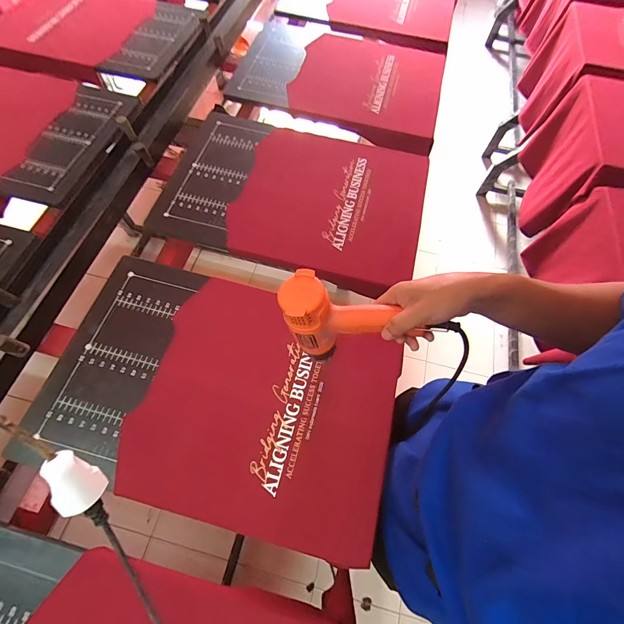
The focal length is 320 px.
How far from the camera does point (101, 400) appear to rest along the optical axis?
558 mm

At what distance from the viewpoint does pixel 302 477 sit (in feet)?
1.729

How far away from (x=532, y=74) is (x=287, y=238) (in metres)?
1.662

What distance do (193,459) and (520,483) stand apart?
0.456 m

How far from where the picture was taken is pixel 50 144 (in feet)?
2.653

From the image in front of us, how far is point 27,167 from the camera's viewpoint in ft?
2.549

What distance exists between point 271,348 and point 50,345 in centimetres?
42.4

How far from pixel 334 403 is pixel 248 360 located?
175 millimetres

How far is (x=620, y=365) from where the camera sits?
232 mm

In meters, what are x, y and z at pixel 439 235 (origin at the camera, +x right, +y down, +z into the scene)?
(0.731, -0.443, 1.848)

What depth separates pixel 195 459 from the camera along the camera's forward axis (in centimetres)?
52.5

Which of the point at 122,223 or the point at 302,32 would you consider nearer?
the point at 302,32

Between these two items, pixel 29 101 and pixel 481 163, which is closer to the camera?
pixel 29 101

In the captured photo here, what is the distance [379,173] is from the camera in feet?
2.679

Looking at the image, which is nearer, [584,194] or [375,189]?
[375,189]

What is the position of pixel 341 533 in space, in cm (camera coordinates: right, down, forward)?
(4.5, 34.5, 50.4)

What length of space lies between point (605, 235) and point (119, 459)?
1.166m

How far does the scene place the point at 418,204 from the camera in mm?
808

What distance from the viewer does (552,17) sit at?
156.0cm

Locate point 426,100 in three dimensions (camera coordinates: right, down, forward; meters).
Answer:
(0.339, -0.625, 0.944)

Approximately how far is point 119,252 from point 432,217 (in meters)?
1.803

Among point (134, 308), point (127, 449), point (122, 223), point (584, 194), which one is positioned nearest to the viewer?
point (127, 449)

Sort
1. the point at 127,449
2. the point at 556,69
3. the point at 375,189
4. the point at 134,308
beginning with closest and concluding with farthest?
1. the point at 127,449
2. the point at 134,308
3. the point at 375,189
4. the point at 556,69
